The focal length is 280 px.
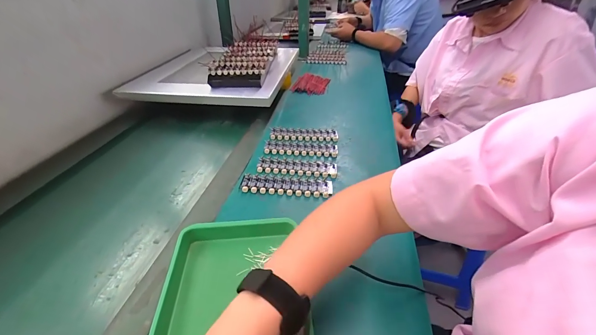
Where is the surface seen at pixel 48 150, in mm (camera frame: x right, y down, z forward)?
(-610, -41, 681)

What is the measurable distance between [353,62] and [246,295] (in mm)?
1060

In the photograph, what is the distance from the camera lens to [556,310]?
165 mm

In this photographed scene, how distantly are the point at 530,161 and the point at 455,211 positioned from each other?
6.4 cm

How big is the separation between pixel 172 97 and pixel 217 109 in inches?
4.60

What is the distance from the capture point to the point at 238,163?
54.9 centimetres

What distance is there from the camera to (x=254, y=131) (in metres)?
0.69

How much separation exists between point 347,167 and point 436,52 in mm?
563

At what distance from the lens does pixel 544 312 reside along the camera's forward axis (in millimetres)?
172

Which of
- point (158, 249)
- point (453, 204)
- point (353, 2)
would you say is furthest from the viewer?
point (353, 2)

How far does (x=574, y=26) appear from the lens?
1.917 feet

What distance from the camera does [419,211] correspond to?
0.26 m

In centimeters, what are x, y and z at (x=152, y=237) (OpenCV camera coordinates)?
(-22.5, 10.9, 43.0)

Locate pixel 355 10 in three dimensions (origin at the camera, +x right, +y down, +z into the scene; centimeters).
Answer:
(46.5, -127.9, 226.9)

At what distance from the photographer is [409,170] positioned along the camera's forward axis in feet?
0.90

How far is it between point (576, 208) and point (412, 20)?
128.4cm

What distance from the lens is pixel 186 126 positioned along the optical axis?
0.74 m

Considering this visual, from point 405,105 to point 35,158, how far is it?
1.06 metres

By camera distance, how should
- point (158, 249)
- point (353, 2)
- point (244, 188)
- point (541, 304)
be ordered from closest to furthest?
point (541, 304) < point (158, 249) < point (244, 188) < point (353, 2)

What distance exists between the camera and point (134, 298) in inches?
13.04

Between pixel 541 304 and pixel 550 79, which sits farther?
pixel 550 79

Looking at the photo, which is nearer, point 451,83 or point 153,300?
point 153,300

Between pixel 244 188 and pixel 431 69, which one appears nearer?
pixel 244 188
